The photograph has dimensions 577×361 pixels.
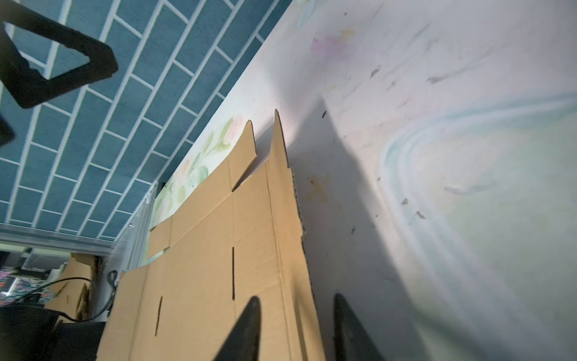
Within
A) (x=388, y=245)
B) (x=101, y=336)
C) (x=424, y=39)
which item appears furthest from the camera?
(x=101, y=336)

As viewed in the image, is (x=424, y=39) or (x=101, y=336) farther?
(x=101, y=336)

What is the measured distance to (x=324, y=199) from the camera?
0.435ft

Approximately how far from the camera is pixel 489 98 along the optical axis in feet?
0.295

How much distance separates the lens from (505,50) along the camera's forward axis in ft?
0.303

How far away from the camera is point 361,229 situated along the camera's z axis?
0.109 m

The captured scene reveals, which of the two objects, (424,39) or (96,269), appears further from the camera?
(96,269)

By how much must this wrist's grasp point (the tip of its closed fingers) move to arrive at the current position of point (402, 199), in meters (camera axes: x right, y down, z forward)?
(0.055, -0.046, 0.006)

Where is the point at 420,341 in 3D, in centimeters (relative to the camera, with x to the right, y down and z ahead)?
(4.9, 5.5, 7.8)

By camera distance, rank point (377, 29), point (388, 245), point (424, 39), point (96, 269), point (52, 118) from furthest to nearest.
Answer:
point (96, 269) > point (52, 118) > point (377, 29) > point (424, 39) > point (388, 245)

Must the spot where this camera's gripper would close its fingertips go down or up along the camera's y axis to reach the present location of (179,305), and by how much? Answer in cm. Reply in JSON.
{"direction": "down", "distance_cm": 6.2}

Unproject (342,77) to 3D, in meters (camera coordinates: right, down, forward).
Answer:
(0.039, -0.083, 0.163)

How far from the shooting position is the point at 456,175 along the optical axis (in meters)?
0.089

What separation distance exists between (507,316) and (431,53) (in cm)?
12.3

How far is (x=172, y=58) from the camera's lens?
35.0 centimetres

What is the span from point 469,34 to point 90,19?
453mm

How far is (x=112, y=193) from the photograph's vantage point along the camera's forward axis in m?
0.496

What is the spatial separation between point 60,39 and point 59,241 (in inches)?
25.75

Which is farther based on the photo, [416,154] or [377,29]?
[377,29]

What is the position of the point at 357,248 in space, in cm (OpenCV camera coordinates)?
(3.4, 2.9, 10.7)

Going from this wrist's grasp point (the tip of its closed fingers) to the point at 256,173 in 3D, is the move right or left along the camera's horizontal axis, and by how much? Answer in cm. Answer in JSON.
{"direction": "left", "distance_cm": 3.3}

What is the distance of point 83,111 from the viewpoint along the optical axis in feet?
1.194

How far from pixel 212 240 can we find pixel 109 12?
0.353 meters

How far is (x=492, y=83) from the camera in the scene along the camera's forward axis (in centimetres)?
9.1

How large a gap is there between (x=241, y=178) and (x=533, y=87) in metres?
0.199

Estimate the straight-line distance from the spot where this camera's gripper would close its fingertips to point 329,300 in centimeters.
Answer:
2.5

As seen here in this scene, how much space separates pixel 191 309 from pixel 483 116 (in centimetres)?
24.7
